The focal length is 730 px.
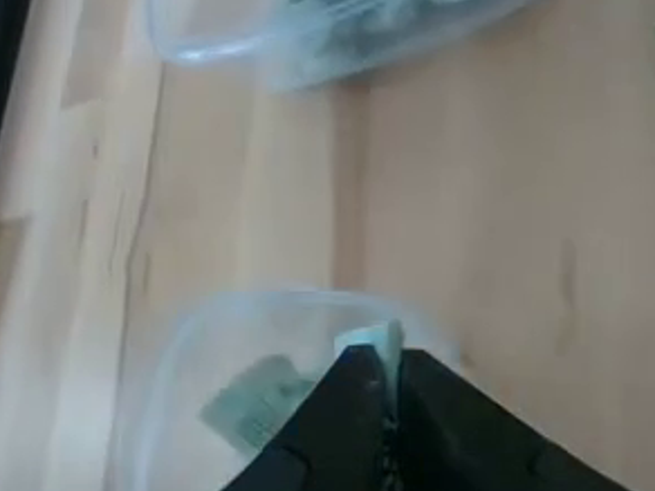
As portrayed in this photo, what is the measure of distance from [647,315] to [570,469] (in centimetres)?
11.8

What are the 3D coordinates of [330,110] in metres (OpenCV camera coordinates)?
(0.001, -0.047, 0.252)

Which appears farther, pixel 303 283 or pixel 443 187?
pixel 303 283

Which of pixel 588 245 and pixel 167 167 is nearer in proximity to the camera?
pixel 588 245

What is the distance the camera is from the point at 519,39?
21.7 cm

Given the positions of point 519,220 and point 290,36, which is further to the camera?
point 290,36

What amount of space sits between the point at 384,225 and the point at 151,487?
12.2 cm

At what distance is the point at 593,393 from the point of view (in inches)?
6.90

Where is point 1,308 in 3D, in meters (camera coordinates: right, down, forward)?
(-0.153, 0.029, 0.338)

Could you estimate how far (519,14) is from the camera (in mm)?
219

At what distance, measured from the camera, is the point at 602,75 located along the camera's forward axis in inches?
7.78

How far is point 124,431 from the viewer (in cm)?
26.7

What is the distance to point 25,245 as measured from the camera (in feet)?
1.121

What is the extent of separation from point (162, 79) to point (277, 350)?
5.69 inches

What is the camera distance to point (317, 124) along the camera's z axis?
25.5 cm

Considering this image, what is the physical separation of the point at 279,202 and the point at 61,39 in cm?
19.8

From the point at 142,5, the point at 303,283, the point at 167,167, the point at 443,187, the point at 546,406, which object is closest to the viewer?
the point at 546,406

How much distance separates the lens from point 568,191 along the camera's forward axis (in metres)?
0.194

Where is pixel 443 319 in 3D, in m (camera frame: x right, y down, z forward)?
(0.032, 0.021, 0.205)

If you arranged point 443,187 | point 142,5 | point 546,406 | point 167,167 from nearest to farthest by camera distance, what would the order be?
1. point 546,406
2. point 443,187
3. point 167,167
4. point 142,5

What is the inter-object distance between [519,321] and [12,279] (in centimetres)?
24.8

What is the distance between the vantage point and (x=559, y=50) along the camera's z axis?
207 millimetres

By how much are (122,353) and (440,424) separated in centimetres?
22.1
